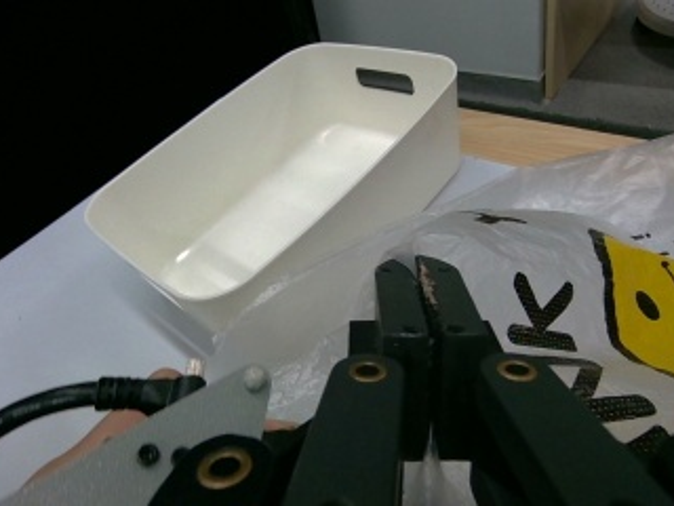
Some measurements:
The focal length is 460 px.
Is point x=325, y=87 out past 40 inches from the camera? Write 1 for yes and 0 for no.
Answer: 0
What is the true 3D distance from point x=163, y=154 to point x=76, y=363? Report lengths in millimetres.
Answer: Straight line: 188 millimetres.
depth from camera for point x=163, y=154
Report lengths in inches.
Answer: Depth: 15.9 inches.
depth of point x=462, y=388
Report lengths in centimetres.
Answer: 7.4 centimetres.
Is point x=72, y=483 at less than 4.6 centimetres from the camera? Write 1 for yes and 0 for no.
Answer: 0
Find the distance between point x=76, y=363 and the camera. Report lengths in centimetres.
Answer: I'd say 39.2 centimetres.
